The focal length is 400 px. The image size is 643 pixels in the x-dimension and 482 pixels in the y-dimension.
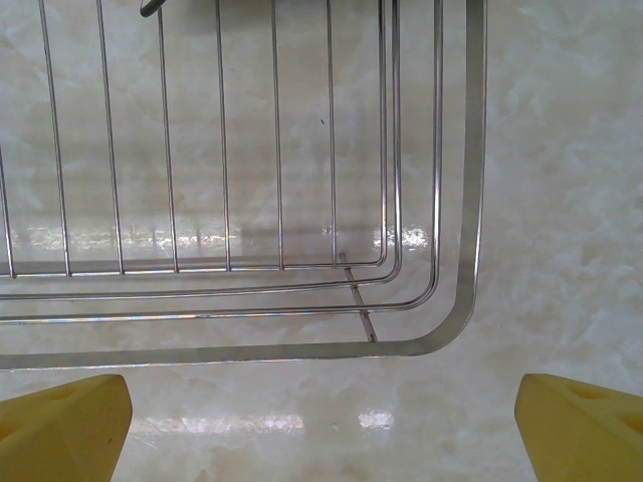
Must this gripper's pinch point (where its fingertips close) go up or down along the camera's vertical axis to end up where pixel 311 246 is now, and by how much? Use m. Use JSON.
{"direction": "up", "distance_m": 0.035}

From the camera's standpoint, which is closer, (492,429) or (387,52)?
(387,52)

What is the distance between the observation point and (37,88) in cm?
23.0

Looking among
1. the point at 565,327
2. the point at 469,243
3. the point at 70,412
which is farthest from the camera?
the point at 565,327

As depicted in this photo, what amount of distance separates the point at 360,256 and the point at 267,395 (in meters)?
0.109

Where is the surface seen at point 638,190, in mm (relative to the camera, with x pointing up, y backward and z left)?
(36, -255, -207)

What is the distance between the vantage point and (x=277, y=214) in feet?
0.805

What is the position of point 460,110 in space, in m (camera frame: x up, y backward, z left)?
(0.084, -0.244, -0.086)

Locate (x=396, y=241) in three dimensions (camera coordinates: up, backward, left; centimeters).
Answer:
(0.2, -25.1, -4.7)

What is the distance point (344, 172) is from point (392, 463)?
199mm

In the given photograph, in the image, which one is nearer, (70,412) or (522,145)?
(70,412)

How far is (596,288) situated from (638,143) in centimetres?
9.8

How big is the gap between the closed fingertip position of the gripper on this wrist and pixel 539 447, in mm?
49

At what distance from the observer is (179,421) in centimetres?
25.7

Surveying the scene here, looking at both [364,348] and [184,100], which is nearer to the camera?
[364,348]

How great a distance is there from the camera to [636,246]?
10.22 inches

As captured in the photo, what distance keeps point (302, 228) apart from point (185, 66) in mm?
119

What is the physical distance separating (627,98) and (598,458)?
265 millimetres

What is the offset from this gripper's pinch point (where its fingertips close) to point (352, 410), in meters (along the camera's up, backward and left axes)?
(-0.075, -0.169, -0.020)

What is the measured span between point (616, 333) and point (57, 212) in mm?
371

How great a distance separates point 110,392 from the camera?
8.5cm

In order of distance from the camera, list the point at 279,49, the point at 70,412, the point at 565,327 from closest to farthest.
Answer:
the point at 70,412 → the point at 279,49 → the point at 565,327

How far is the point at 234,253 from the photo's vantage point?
24.7cm

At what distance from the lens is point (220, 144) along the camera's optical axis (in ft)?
0.784

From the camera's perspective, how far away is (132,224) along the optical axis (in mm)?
242

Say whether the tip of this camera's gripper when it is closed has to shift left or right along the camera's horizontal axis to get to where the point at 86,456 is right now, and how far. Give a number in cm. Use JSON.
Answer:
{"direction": "left", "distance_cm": 4.7}

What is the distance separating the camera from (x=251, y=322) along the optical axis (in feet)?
0.827
